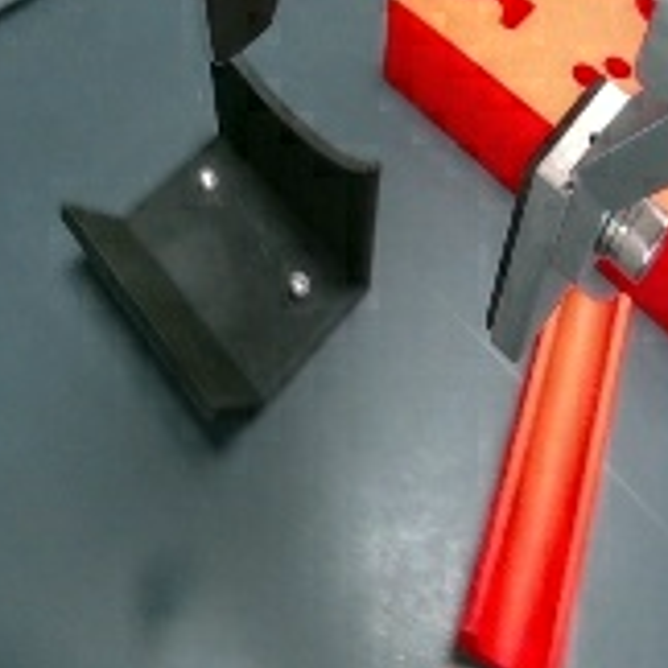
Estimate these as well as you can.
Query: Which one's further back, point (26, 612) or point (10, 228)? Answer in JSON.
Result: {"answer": "point (10, 228)"}
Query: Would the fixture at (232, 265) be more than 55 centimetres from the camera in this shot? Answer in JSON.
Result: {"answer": false}
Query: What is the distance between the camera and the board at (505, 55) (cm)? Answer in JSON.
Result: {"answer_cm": 34.8}
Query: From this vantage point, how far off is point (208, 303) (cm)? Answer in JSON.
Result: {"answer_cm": 33.2}
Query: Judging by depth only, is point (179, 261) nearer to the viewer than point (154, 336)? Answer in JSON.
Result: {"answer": false}
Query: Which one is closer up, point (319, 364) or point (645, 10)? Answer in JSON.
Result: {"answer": "point (319, 364)"}
